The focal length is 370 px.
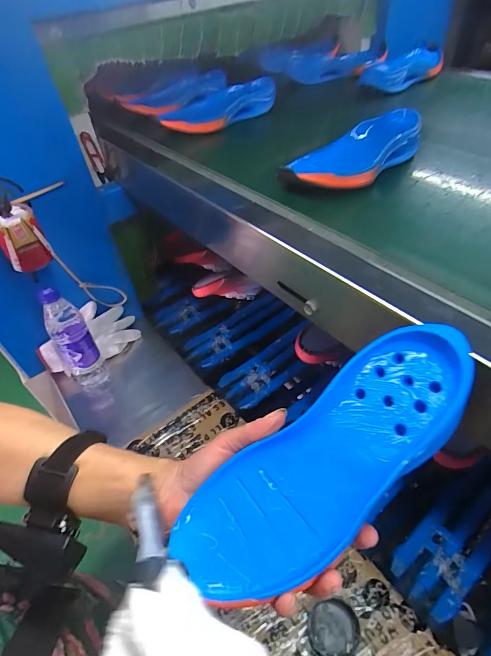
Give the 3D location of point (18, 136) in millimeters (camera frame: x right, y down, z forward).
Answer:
(-384, -323, 627)

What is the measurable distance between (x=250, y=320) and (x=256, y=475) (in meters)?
0.632

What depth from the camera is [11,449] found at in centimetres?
30.4

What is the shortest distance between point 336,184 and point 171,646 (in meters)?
0.428

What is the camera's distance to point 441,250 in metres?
0.358

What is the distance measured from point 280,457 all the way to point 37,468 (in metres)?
0.198

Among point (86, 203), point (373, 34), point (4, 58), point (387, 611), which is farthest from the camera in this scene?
point (373, 34)

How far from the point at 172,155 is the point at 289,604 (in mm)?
580

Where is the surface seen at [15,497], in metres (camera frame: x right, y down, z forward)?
(-0.190, 0.140, 0.306)

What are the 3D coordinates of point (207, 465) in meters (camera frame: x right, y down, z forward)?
(-0.030, 0.107, 0.288)

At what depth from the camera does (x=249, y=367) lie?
2.581 feet

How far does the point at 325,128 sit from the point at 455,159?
0.859 feet

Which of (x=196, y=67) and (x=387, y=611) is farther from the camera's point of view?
(x=196, y=67)

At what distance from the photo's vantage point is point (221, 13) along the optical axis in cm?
67.2

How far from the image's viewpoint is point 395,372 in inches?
10.37

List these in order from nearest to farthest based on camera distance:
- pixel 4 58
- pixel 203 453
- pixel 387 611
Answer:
pixel 203 453
pixel 387 611
pixel 4 58

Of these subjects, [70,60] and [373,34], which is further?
[373,34]

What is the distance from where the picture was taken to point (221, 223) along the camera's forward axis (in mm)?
469

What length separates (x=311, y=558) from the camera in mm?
236

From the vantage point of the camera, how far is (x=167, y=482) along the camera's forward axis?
29.6 cm

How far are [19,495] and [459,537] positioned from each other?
1.897 ft

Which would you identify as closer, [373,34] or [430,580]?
[430,580]

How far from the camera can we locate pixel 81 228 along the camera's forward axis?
70.1 centimetres
